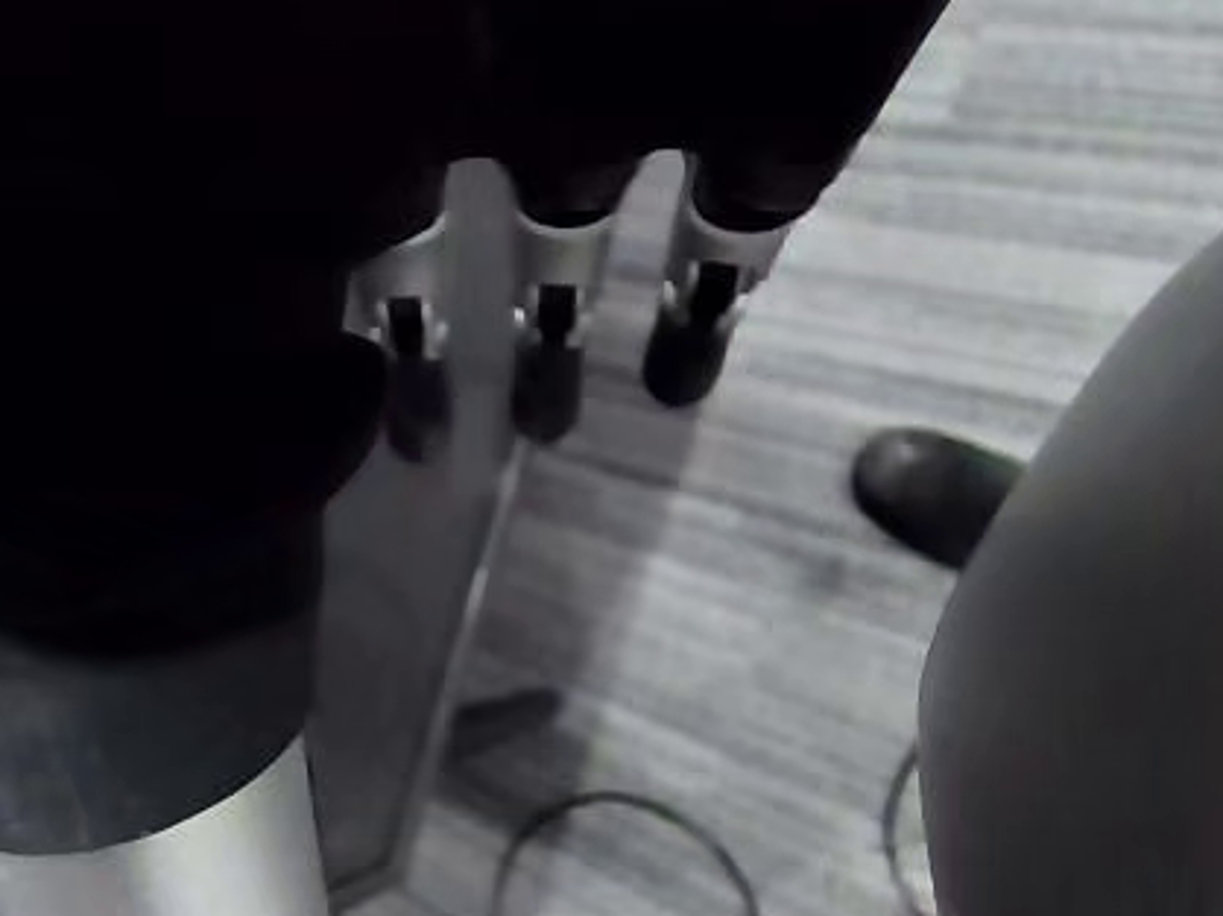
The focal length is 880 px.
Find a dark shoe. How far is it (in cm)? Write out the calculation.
Position in the image: (926, 487)
Opposite edges: (895, 536), (956, 436)
Size in the image = sqrt((956 - 895)^2 + (536 - 436)^2) = 117 px
Actual size ≈ 7.0 cm
Distance = focal length * actual size / size in the image = 880 * 7.0 / 117 = 52.6 cm
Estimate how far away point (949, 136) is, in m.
0.539
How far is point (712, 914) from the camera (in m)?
0.597
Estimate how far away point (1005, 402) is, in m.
0.527
